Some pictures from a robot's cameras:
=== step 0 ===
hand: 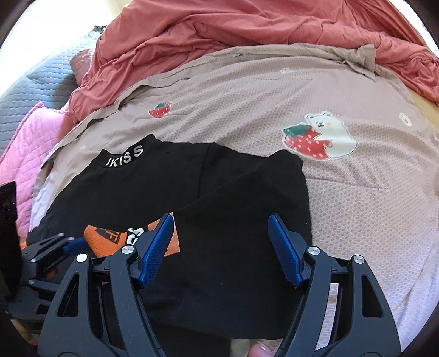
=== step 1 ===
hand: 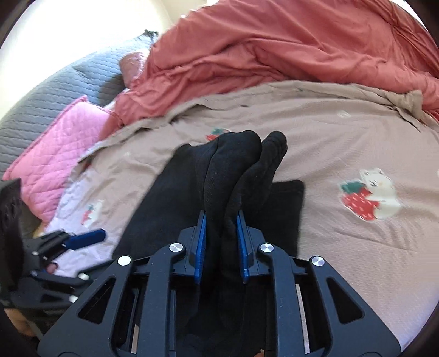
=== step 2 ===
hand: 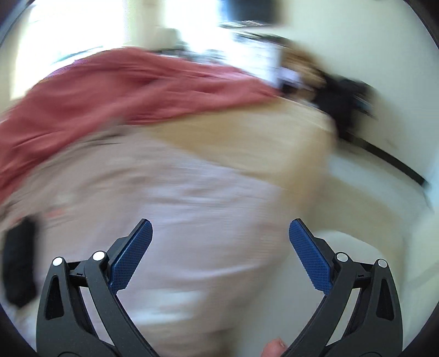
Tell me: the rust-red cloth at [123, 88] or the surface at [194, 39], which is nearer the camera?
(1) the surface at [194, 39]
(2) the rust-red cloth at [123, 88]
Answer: (2) the rust-red cloth at [123, 88]
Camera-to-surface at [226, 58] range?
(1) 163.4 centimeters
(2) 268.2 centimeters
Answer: (1) 163.4 centimeters
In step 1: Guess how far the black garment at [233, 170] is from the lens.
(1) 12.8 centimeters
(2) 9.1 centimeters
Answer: (1) 12.8 centimeters
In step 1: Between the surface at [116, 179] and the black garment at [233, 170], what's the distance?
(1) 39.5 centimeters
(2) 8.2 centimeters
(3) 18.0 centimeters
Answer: (1) 39.5 centimeters
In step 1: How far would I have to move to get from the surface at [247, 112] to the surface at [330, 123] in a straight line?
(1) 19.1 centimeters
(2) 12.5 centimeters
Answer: (1) 19.1 centimeters
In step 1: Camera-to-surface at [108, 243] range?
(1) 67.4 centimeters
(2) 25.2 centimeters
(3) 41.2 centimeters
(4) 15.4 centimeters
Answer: (2) 25.2 centimeters
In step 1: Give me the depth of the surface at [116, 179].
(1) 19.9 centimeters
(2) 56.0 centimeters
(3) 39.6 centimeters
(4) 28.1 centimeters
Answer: (3) 39.6 centimeters
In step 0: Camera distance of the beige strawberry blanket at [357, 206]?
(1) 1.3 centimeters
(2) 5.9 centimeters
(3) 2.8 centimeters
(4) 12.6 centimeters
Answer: (4) 12.6 centimeters
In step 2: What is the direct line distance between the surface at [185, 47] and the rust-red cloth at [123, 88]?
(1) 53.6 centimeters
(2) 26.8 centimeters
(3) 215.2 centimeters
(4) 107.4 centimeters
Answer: (3) 215.2 centimeters
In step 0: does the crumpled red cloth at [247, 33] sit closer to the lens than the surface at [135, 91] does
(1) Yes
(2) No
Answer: (1) Yes
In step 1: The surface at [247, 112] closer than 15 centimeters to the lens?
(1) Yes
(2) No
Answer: (2) No
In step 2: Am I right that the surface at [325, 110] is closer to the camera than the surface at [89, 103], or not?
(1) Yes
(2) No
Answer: (2) No
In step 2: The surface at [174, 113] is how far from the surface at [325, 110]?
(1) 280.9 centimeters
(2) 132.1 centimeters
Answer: (2) 132.1 centimeters
